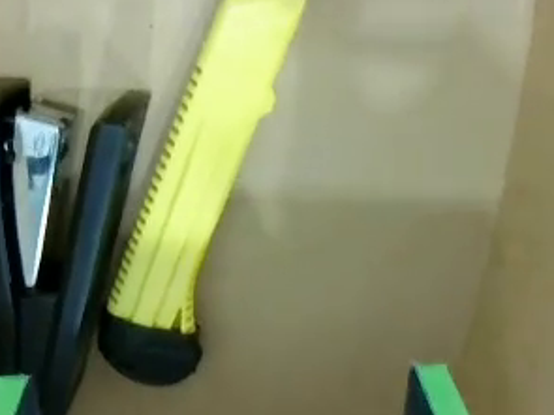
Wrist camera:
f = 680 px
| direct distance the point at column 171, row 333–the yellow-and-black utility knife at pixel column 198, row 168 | 63 millimeters |
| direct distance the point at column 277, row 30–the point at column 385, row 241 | 81 millimeters |
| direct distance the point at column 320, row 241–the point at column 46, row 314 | 95 millimeters |
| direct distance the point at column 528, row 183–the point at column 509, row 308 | 41 millimeters |
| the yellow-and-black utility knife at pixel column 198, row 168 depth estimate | 206 millimeters |
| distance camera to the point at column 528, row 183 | 202 millimeters |
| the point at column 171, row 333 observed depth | 233 millimeters |
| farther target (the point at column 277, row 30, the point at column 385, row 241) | the point at column 385, row 241 |
